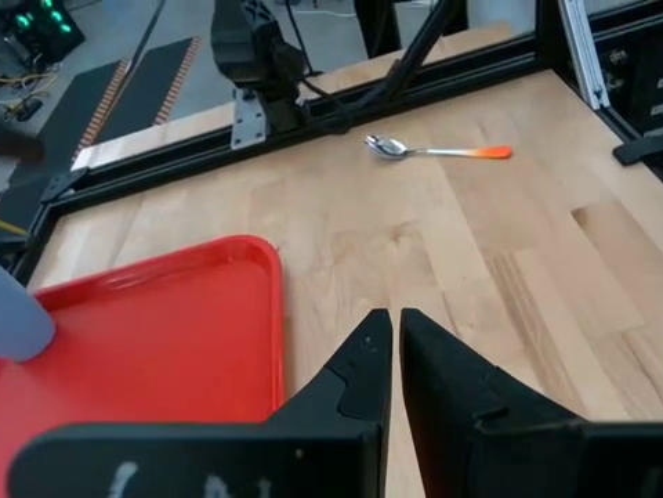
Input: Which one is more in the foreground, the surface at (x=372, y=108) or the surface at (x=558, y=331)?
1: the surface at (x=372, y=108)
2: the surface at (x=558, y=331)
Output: 2
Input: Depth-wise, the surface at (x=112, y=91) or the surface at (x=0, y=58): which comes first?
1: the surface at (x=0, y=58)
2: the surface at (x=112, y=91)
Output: 2
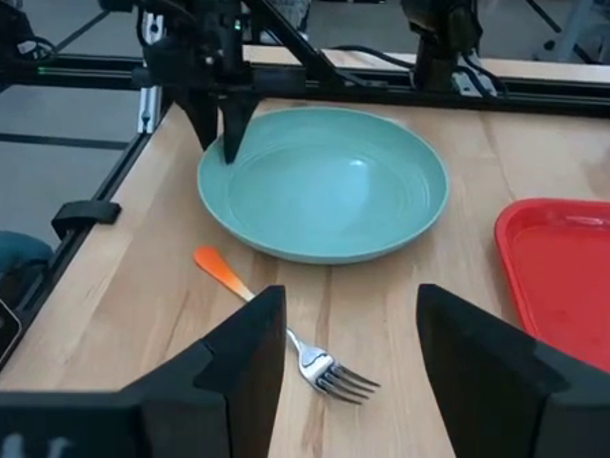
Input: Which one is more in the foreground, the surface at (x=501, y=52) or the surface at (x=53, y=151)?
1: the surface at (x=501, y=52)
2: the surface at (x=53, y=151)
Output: 2
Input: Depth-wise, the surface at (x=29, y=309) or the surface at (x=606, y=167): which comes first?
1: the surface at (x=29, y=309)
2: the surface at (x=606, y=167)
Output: 1
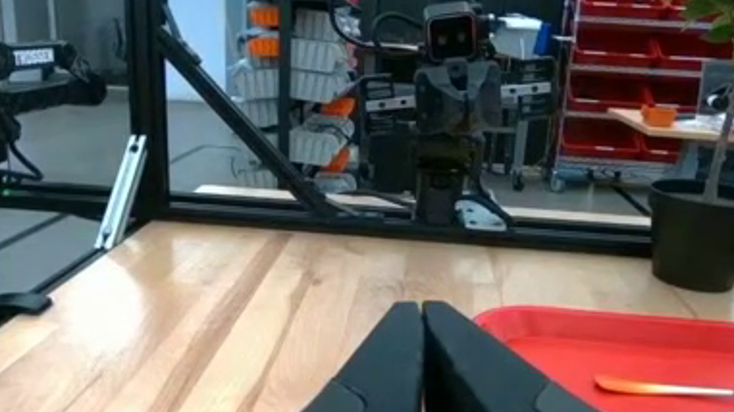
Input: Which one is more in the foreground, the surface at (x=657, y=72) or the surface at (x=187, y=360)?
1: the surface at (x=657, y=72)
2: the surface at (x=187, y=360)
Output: 2
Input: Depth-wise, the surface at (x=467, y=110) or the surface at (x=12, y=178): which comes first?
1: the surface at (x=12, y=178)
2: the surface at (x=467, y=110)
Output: 2
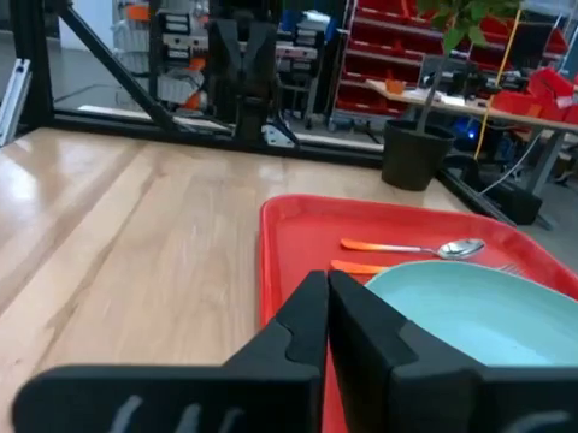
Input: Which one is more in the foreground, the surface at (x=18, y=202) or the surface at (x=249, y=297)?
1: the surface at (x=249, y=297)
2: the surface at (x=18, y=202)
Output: 1
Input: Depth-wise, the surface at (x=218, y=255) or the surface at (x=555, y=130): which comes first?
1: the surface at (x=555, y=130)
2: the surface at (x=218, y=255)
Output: 2
